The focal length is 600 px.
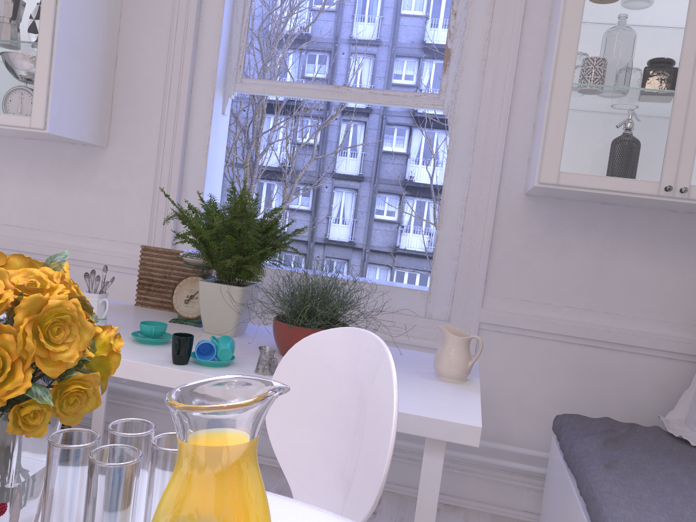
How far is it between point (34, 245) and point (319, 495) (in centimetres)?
213

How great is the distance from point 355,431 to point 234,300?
906mm

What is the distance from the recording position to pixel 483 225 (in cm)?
235

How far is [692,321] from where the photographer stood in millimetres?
2219

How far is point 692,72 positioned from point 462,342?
3.54 ft

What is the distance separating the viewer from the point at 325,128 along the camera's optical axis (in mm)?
5879

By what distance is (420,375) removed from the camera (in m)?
1.80

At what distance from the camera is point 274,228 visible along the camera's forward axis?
2.07 m

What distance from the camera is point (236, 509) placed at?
0.52 meters

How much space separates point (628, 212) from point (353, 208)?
3.76m

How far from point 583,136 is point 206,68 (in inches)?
62.4

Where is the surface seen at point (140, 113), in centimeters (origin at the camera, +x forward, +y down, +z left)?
(263, -65, 91)

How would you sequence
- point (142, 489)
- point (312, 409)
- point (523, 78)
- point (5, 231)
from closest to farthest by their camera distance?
point (142, 489), point (312, 409), point (523, 78), point (5, 231)

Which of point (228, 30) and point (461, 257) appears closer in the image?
point (461, 257)

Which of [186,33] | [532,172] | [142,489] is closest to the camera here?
[142,489]

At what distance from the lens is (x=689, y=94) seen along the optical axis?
183 centimetres

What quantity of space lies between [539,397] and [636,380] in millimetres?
360

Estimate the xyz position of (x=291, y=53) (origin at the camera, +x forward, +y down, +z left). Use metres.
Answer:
(2.64, -0.91, 0.25)

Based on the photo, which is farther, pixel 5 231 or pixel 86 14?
pixel 5 231

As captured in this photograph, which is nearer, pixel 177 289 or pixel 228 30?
pixel 177 289

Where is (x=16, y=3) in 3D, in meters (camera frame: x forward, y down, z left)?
(2.29, -0.98, 1.26)

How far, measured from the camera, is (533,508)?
2.33 metres

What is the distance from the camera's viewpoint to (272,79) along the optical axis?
2.66 metres
